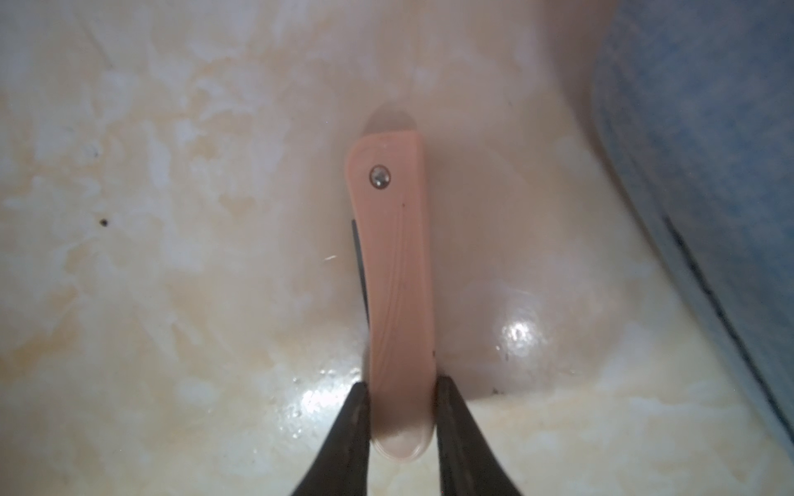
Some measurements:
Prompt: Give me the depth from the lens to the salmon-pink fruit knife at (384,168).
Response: The salmon-pink fruit knife at (384,168) sits about 8.2 cm away.

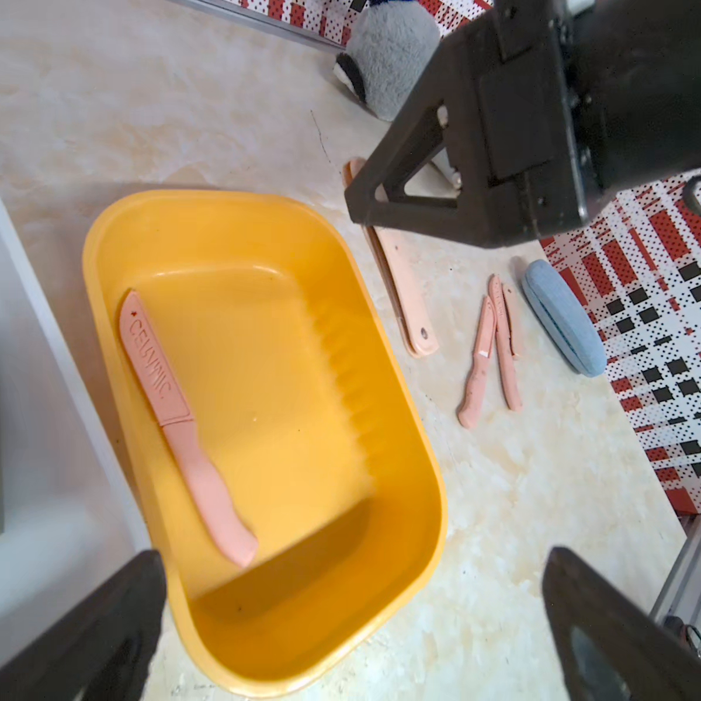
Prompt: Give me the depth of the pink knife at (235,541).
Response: The pink knife at (235,541) sits about 22.8 cm away.

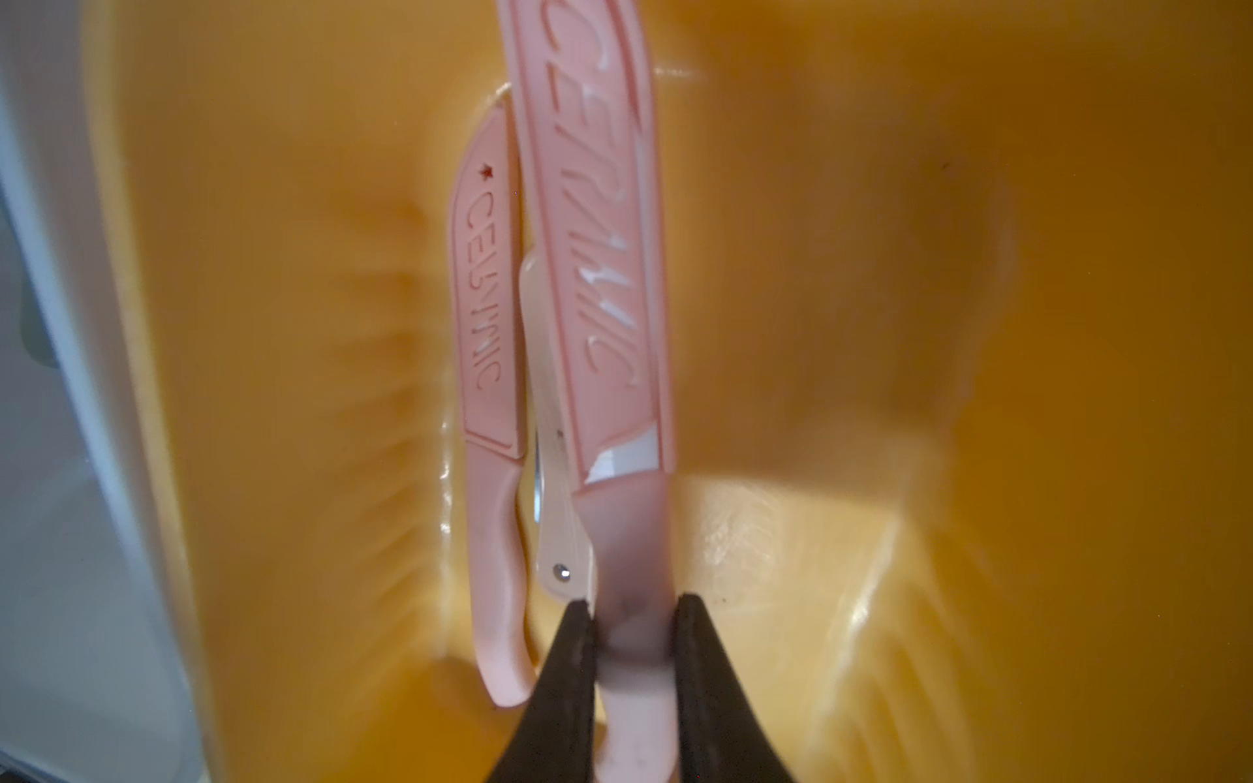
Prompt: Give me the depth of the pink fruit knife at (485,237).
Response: The pink fruit knife at (485,237) sits about 12.3 cm away.

